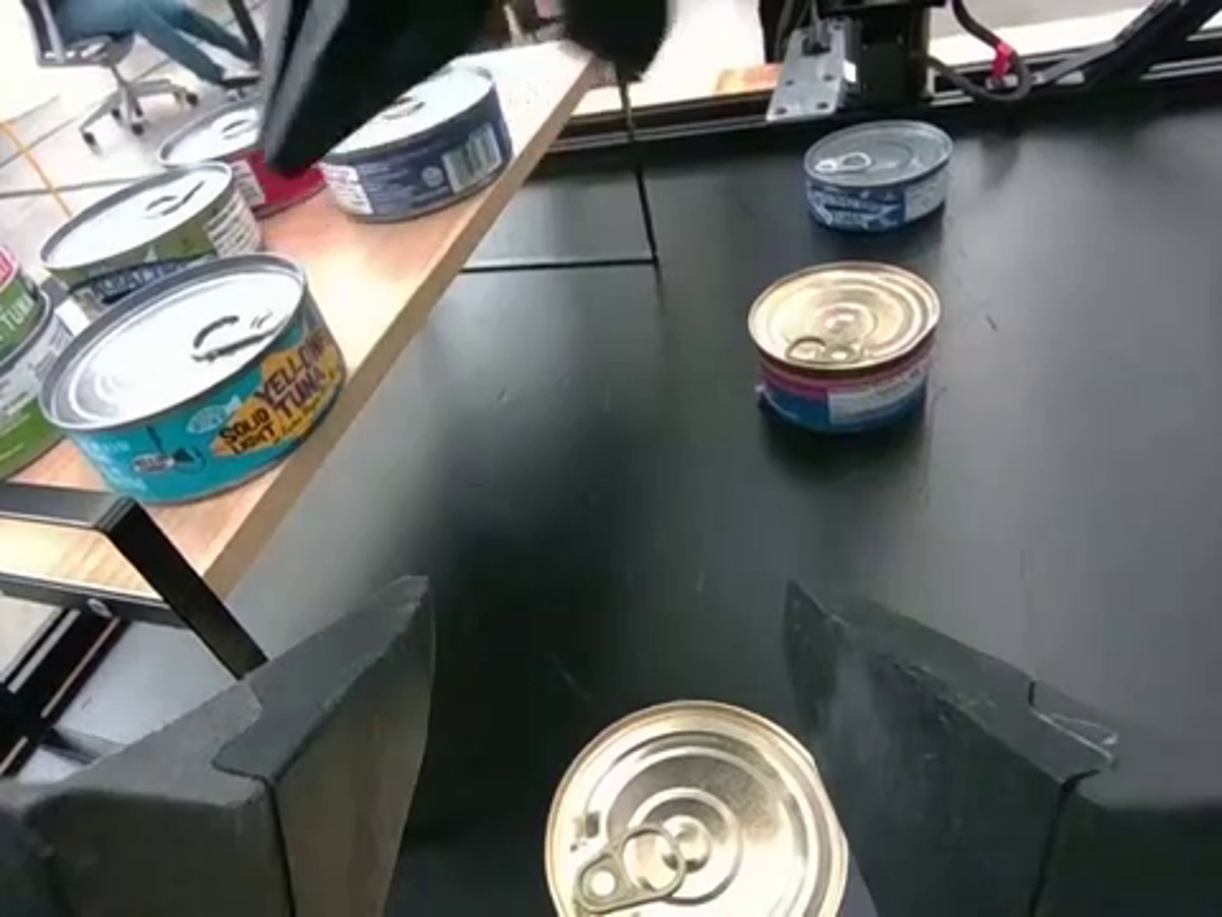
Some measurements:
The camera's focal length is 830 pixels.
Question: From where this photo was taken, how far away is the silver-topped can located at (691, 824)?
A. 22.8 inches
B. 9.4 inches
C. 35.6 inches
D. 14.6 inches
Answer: B.

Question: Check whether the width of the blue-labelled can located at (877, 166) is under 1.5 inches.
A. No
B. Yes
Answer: A.

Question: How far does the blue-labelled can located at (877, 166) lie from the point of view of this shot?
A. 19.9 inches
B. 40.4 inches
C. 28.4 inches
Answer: A.

